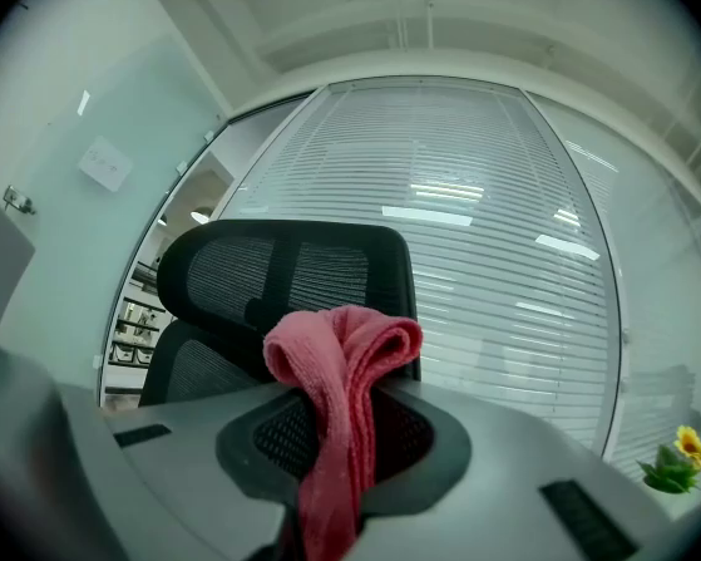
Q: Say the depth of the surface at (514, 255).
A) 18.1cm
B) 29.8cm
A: B
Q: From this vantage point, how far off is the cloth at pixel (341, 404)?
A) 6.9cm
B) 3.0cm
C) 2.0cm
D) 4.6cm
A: A
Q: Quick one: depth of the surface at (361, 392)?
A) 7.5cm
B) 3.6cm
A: A
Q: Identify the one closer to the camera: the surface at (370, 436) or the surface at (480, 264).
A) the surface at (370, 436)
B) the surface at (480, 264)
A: A
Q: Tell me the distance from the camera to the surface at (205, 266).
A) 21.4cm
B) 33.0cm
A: A
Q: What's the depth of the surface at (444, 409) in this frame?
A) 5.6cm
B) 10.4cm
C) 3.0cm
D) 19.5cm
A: A
